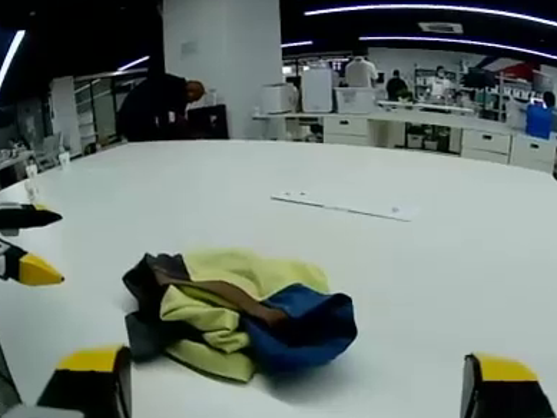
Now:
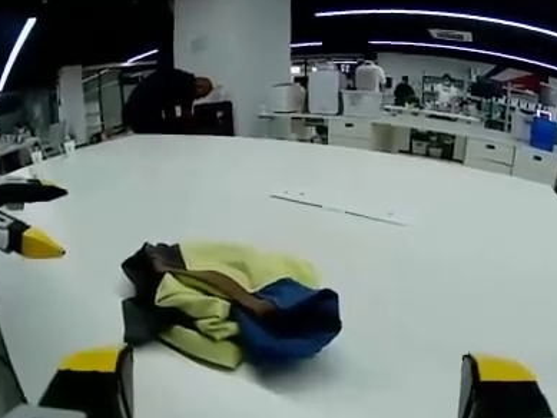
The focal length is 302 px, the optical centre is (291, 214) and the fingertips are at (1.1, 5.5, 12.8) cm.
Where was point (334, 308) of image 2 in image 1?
[348, 313]
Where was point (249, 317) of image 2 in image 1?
[260, 326]
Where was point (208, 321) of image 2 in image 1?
[217, 333]
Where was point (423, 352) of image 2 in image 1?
[430, 352]
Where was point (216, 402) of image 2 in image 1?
[227, 414]
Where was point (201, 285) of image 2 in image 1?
[207, 296]
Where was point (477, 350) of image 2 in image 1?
[480, 350]
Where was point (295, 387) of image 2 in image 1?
[309, 396]
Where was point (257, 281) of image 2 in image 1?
[265, 289]
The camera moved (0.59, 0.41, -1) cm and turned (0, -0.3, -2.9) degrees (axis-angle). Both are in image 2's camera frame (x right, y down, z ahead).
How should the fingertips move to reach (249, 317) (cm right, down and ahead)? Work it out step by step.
Match in image 1: (260, 326)
Lens distortion: small
With the camera's turn undone = (260, 326) rotated by (0, 0.3, 2.9) degrees = (256, 324)
Shift in x = 256 - 249 = 7 px, too small to triangulate
Estimated depth ~ 26.2 cm
Right of the camera ~ -3.8 cm
Down from the camera ~ 9.3 cm
Offset = (right, down, depth) - fingertips = (-3.8, 9.3, 26.2) - (1.1, 5.5, 12.8) = (-4.9, 3.8, 13.4) cm
Between the fingers? no
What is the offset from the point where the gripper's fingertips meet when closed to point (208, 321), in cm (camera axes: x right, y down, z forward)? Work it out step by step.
Match in image 1: (217, 333)
Lens distortion: small
With the camera's turn undone = (217, 333) rotated by (0, 0.3, 2.9) degrees = (213, 329)
Shift in y = 329 - 321 = 8 px, too small to triangulate
Estimated depth ~ 25.8 cm
Right of the camera ~ -7.7 cm
Down from the camera ~ 9.8 cm
Offset = (right, down, depth) - fingertips = (-7.7, 9.8, 25.8) - (1.1, 5.5, 12.8) = (-8.8, 4.3, 13.0) cm
Between the fingers? no
